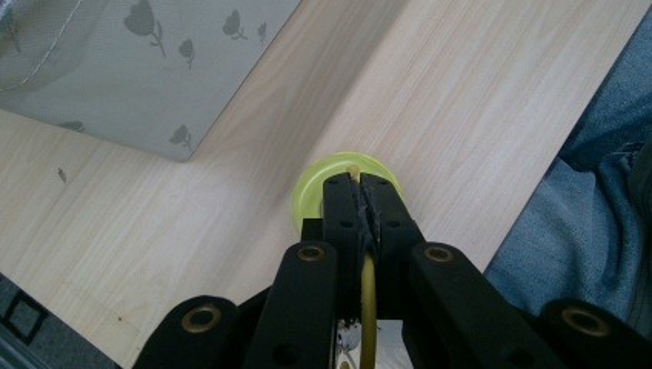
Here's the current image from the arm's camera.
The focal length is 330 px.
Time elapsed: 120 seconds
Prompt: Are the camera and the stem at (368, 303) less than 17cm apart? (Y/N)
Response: Y

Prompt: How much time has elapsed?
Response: 120 seconds have elapsed.

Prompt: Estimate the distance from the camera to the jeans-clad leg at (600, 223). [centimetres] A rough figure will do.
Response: Looks like 29cm.

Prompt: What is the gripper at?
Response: A round, yellow-green object

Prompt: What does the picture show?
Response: A black gripper reaches down to a round yellow-green object on a table, with a grey flower-patterned item on one side and someone in blue jeans on the other.

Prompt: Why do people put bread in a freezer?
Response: Freezing bread keeps it from going stale or mouldy for longer.

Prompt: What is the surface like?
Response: It is a pale wood-grain tabletop.

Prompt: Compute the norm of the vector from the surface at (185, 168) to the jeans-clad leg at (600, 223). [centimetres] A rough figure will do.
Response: About 38cm, straight-line.

